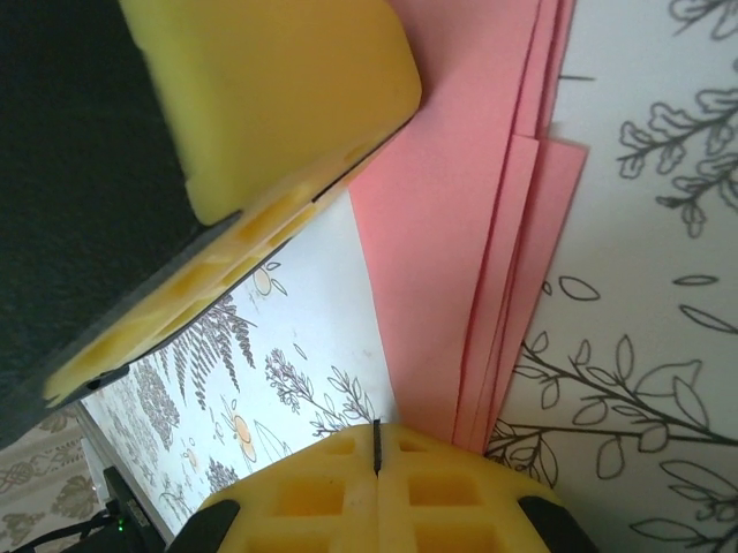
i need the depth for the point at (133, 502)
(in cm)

The point at (133, 502) sits about 39 cm away.

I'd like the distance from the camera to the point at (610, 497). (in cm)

The camera is 6 cm from the point at (610, 497).

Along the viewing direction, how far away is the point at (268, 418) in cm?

14 cm.

